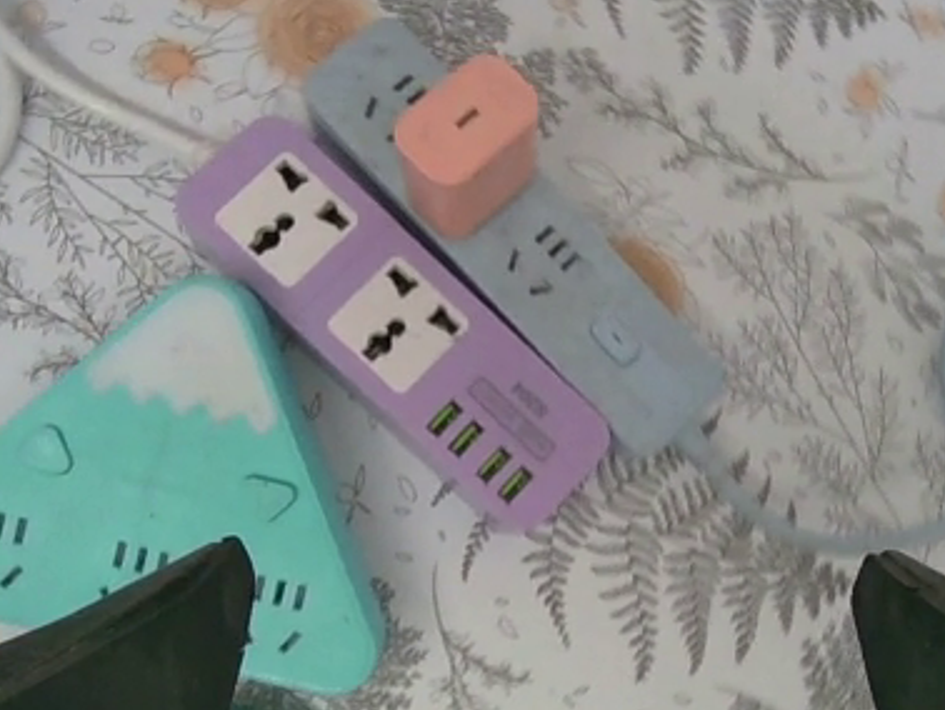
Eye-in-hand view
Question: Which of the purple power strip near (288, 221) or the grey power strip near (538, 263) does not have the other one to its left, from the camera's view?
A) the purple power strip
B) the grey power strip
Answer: A

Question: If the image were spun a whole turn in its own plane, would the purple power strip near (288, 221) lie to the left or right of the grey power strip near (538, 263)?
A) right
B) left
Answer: B

